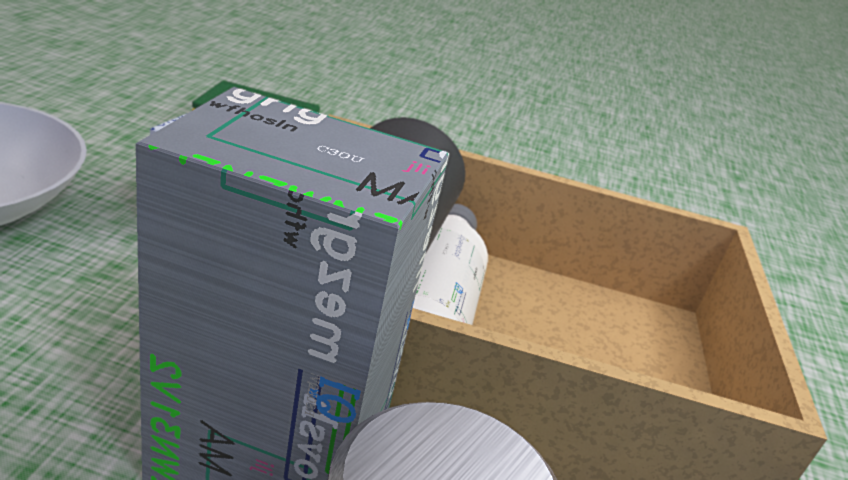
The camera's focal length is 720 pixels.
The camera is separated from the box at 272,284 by 24.5 centimeters.
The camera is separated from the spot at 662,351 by 47.4 centimeters.
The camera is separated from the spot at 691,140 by 83.7 centimeters.
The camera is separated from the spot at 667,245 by 49.9 centimeters.
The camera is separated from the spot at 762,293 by 41.8 centimeters.
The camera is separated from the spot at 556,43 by 108.2 centimeters.
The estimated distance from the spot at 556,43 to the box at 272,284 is 92.8 centimeters.
